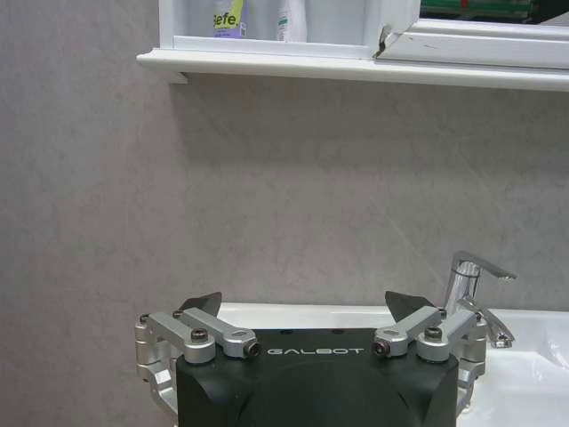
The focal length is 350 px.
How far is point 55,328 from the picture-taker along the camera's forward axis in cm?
62.2

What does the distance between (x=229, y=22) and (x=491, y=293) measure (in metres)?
0.623

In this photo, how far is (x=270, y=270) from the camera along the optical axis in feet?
2.001

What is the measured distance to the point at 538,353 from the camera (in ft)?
1.996

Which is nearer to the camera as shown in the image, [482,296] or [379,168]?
[379,168]

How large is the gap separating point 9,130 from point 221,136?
34.0cm

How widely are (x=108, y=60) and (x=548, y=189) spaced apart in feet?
2.477

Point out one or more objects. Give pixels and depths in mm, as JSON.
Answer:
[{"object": "tap", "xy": [469, 290], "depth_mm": 527}]

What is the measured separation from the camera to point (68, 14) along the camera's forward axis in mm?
525

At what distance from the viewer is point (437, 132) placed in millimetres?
571

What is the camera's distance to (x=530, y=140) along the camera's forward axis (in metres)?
0.578

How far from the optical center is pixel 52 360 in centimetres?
63.5

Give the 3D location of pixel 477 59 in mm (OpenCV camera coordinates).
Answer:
(245, -203, 442)

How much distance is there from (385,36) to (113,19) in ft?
1.331

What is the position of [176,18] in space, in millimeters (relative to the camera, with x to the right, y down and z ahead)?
(-142, -260, 450)

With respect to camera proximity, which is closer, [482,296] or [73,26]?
[73,26]

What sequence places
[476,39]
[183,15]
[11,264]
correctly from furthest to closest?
1. [11,264]
2. [183,15]
3. [476,39]

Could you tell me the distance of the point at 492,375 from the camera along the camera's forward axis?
55.3cm
